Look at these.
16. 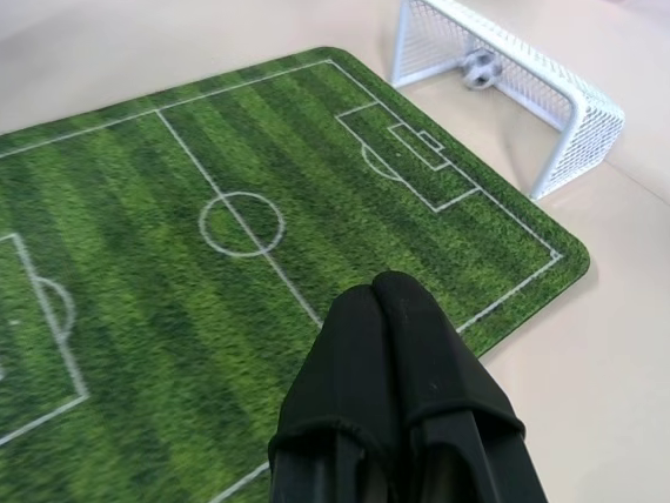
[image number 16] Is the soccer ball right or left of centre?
Right.
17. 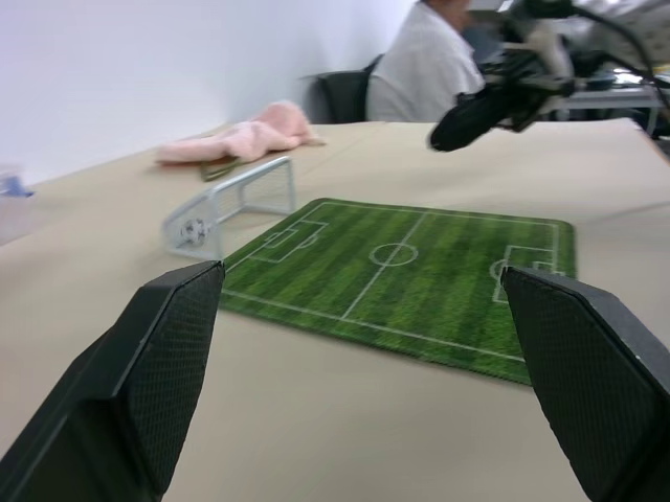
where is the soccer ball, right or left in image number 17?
Left.
